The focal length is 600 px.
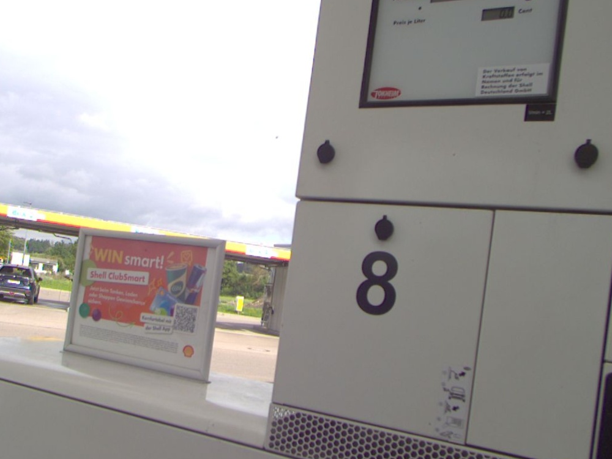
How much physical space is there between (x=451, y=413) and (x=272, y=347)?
11.6 meters

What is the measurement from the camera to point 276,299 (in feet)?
96.5

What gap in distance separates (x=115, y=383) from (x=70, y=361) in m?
3.22

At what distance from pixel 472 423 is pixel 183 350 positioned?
851 cm

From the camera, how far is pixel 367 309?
26.8m

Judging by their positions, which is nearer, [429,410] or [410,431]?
[410,431]

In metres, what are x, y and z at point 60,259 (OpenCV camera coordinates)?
(-0.55, 0.06, 1.31)

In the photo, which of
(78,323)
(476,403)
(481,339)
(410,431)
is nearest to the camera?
(410,431)

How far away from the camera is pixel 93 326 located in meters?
18.8

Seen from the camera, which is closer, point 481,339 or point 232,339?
point 232,339

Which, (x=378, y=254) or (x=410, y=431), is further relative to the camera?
(x=378, y=254)

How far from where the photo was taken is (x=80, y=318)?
21085mm

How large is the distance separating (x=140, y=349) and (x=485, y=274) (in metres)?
15.5

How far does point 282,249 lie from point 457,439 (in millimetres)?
18639

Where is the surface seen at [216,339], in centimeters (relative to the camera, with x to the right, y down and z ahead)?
(-327, 391, 2182)

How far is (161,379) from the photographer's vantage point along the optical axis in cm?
1095

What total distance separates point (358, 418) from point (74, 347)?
7646mm

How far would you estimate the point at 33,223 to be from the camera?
87.3 ft

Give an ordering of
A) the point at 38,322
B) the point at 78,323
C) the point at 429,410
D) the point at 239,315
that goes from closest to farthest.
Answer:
1. the point at 429,410
2. the point at 38,322
3. the point at 78,323
4. the point at 239,315

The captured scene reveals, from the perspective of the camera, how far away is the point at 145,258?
60.2 inches

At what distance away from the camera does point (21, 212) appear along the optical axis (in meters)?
22.5

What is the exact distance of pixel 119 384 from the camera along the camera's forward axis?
864 centimetres

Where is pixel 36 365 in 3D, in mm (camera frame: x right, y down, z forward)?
(-4843, 2337, 10191)
